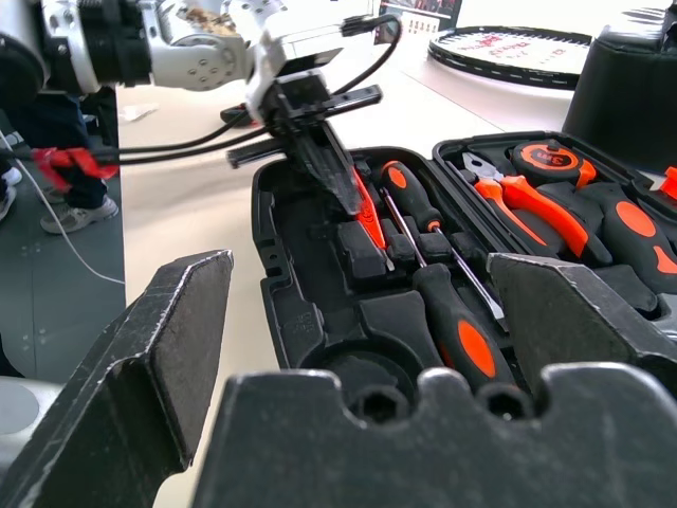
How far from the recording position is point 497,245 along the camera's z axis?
9.47 inches

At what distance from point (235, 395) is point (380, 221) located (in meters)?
0.24

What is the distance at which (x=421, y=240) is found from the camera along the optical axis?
256 mm

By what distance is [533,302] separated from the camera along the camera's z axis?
8.3 cm

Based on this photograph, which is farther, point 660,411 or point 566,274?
point 566,274

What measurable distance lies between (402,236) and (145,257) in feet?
0.57

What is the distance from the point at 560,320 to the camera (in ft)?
0.24

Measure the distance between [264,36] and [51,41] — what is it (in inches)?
5.49

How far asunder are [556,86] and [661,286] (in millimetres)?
343

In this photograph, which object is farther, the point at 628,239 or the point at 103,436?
the point at 628,239

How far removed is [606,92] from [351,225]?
238mm

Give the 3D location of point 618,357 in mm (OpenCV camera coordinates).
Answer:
(42, 15, 60)

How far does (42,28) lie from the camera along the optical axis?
0.26 m

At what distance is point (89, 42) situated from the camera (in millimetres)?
266

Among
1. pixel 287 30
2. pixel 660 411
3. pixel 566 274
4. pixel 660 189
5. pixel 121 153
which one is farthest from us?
pixel 121 153

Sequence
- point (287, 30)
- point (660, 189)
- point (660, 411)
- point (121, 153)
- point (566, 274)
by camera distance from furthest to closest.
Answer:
point (121, 153), point (660, 189), point (287, 30), point (566, 274), point (660, 411)

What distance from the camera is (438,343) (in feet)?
0.68

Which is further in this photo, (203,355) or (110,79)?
(110,79)

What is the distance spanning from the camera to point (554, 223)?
0.27m

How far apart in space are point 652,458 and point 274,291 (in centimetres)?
19.9

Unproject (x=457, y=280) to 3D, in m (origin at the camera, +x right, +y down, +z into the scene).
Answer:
(0.073, 0.017, 0.244)

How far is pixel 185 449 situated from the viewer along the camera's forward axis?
0.07 metres

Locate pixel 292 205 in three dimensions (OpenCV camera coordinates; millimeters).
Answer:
(-30, -35, 309)
